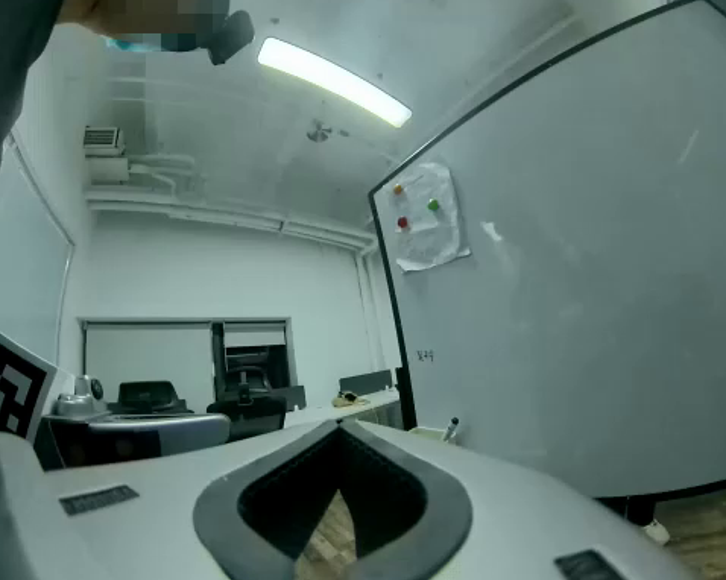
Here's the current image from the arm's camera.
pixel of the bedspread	not in view
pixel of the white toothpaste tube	no white toothpaste tube visible
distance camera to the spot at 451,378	1.6 ft
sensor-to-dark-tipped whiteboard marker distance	1.4 ft
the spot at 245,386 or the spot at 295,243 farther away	the spot at 295,243
